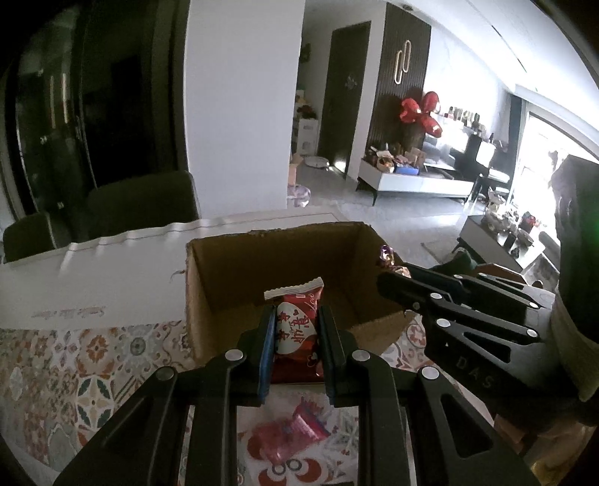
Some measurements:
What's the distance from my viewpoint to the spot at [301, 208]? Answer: 623 millimetres
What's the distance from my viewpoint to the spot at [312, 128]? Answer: 3045 millimetres
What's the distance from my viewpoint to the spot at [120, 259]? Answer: 408 millimetres
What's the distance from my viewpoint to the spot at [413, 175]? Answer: 2119 millimetres
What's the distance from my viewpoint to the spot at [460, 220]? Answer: 2408 millimetres
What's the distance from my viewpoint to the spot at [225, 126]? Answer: 1034 millimetres
